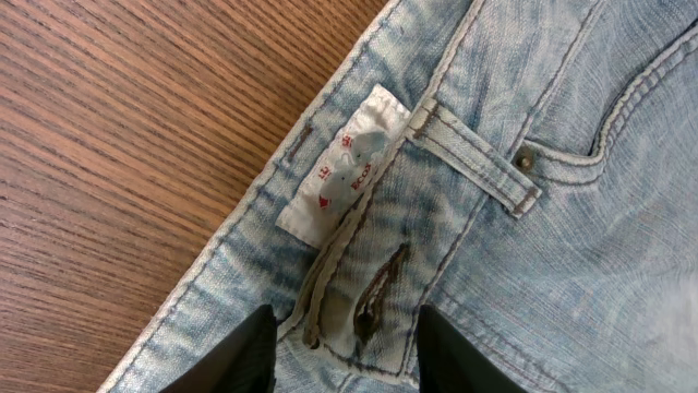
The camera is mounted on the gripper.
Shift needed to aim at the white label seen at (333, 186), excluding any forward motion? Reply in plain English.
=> Correction is 0.5 centimeters to the left and 2.5 centimeters up.
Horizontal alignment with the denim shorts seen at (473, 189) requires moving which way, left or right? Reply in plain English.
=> For the denim shorts seen at (473, 189), it's right.
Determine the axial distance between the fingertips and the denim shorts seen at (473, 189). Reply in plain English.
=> 4.7 centimeters ahead.
